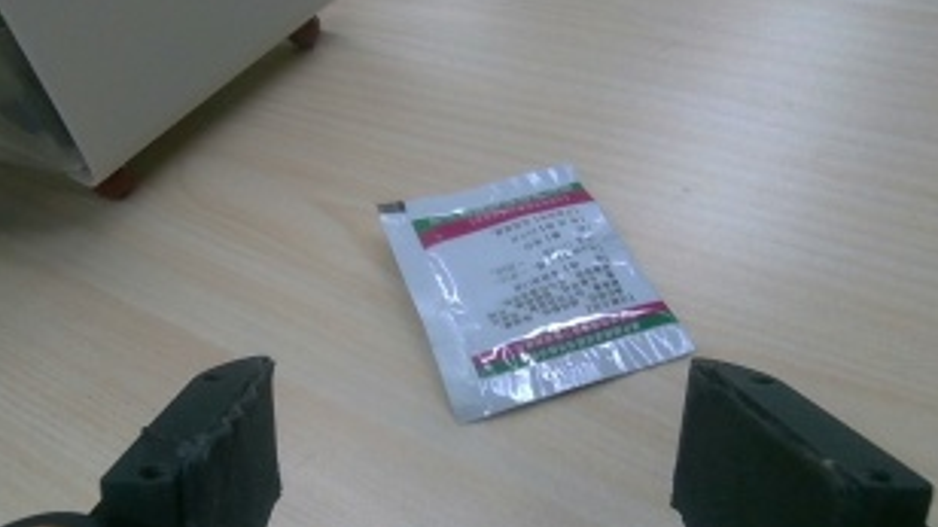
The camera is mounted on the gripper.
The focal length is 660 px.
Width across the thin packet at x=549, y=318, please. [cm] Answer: About 6.6 cm, judging by the image.
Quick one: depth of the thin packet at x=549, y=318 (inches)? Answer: Maybe 7.4 in.
